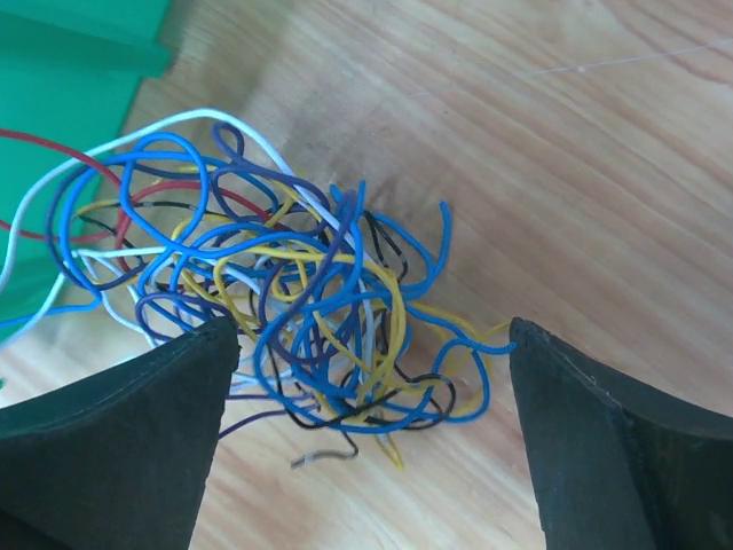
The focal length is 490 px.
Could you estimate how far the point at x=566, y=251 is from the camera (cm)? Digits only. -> 14.7
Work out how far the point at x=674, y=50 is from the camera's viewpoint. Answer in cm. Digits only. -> 12.6
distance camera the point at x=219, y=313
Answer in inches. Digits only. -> 6.5
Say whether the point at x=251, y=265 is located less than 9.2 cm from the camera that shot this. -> Nope.
